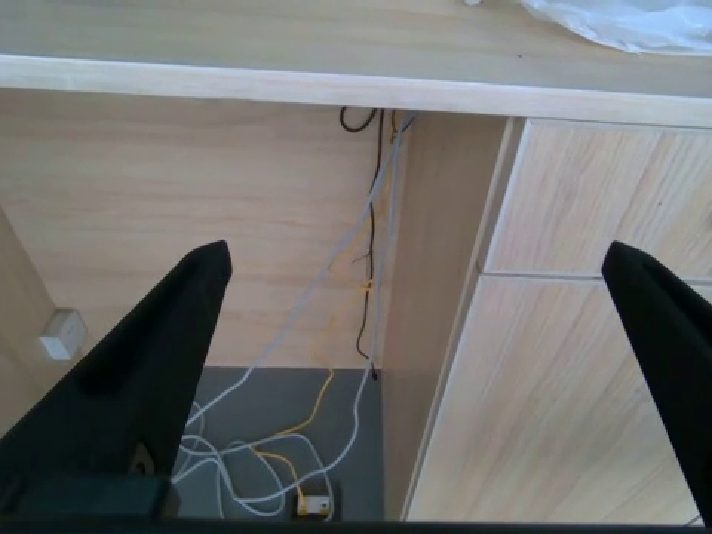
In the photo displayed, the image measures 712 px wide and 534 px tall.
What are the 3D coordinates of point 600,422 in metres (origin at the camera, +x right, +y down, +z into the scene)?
(0.266, 0.169, 0.521)

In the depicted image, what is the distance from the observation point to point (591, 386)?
47.4cm

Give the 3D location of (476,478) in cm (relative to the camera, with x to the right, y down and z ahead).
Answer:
(15.3, 26.7, 61.2)

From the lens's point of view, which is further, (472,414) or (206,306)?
(472,414)

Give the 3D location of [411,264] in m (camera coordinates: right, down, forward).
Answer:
(0.079, -0.004, 0.699)

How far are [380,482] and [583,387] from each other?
680 millimetres

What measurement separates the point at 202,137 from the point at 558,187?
0.66 m

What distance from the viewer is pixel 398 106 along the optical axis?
11.09 inches

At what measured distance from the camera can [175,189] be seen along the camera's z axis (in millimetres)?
894

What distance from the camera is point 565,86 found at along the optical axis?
0.28 m

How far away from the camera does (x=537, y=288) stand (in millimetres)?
381

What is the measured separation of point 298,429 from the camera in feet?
3.64

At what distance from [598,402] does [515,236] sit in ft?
0.85

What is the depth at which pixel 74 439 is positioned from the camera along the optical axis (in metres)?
0.07

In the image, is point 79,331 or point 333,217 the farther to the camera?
point 79,331

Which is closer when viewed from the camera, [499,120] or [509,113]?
[509,113]

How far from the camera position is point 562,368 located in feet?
1.49

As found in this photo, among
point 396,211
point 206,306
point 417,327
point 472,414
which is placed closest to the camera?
point 206,306

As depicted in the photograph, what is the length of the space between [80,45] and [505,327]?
35.5 centimetres

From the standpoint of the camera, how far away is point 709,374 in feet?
0.28

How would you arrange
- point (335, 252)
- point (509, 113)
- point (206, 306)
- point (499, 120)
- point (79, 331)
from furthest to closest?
point (79, 331) → point (335, 252) → point (499, 120) → point (509, 113) → point (206, 306)

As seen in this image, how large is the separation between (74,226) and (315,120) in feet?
1.67

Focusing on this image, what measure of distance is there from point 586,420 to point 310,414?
72.8cm
